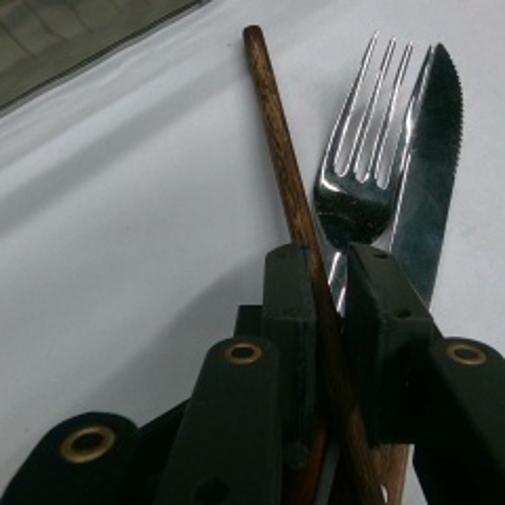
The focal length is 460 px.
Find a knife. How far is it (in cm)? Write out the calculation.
Pixel: (432, 156)
Endpoints: (404, 170), (452, 177)
Span in the image = √((452 - 404)² + (177 - 170)²) = 49 px
Actual span ≈ 1.5 cm
Distance = focal length · actual span / span in the image = 460 · 1.5 / 49 = 14.1 cm
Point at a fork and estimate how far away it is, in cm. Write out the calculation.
Pixel: (356, 186)
Endpoints: (323, 162), (396, 183)
Span in the image = √((396 - 323)² + (183 - 162)²) = 76 px
Actual span ≈ 2.2 cm
Distance = focal length · actual span / span in the image = 460 · 2.2 / 76 = 13.3 cm
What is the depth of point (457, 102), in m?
0.150
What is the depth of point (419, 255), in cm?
12.5
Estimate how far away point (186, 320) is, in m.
0.114
